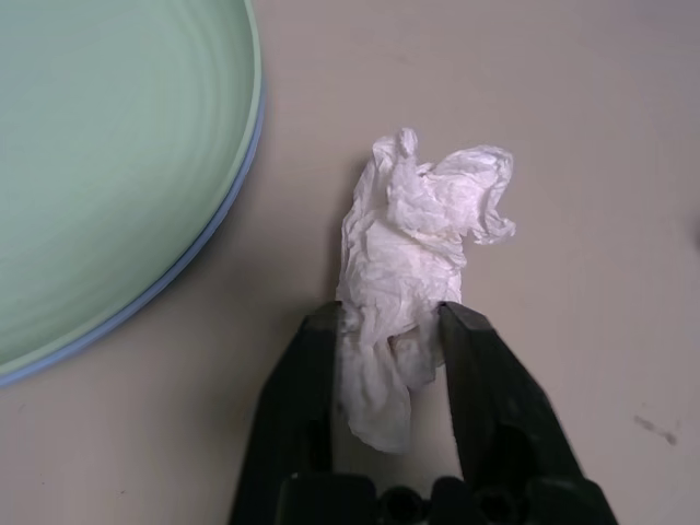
more remote of pixel x=510, y=28 and the tissue wad @ x=415, y=256: pixel x=510, y=28
larger camera distance pixel x=219, y=255 or pixel x=574, y=166: pixel x=574, y=166
pixel x=24, y=313 distance from viewpoint: 11.9 cm
